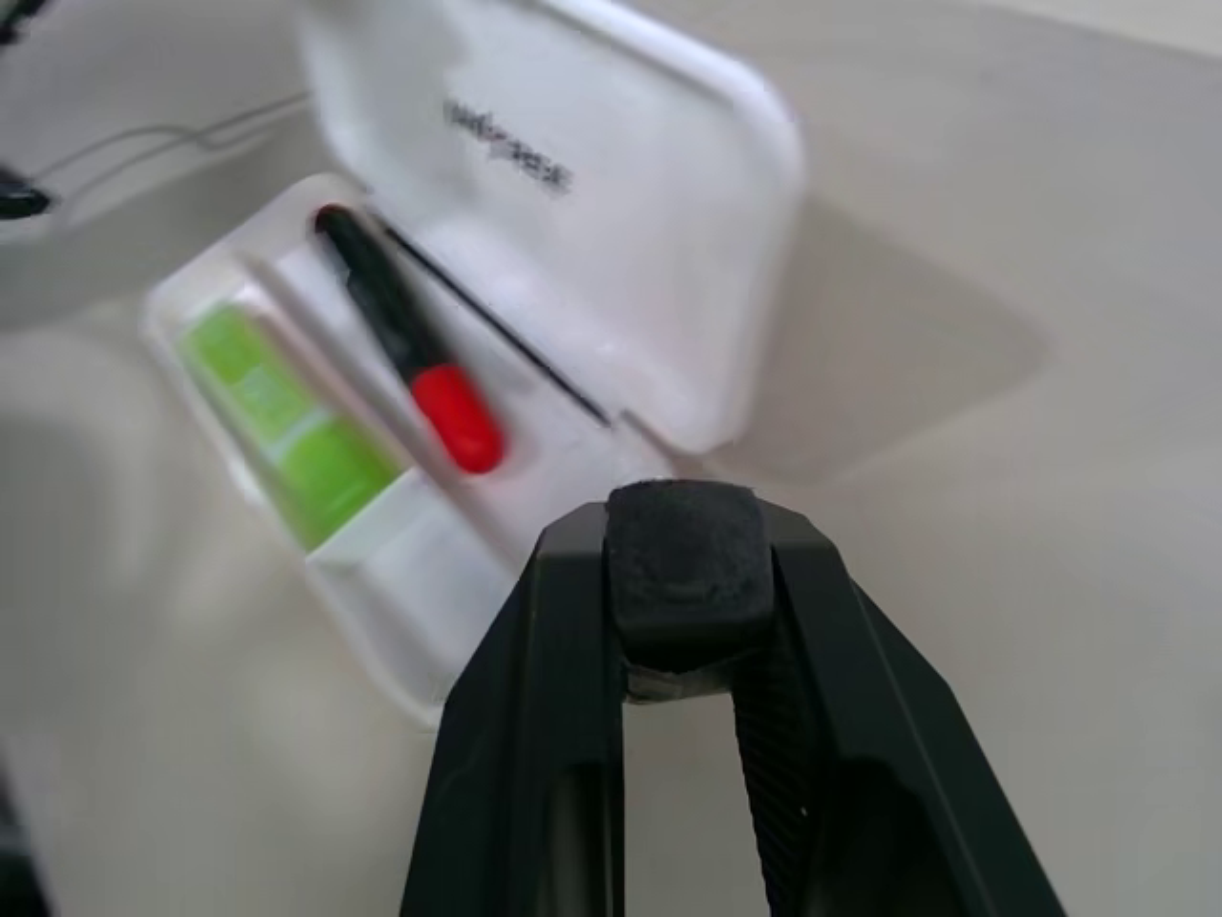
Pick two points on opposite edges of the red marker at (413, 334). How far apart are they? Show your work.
Real size ≈ 1.5 cm
Edge pixels: (386, 352), (431, 323)
Apparent size = sqrt((431 - 386)^2 + (352 - 323)^2) = 54 px
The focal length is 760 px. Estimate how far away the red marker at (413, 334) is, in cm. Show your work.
Depth = focal length * real size / apparent size = 760 * 1.5 / 54 = 21.1 cm
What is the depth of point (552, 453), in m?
0.201
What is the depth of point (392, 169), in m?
0.238
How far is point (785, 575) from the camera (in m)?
0.074
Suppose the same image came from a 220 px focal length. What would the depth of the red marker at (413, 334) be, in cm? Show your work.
Depth = focal length * real size / apparent size = 220 * 1.5 / 54 = 6.1 cm
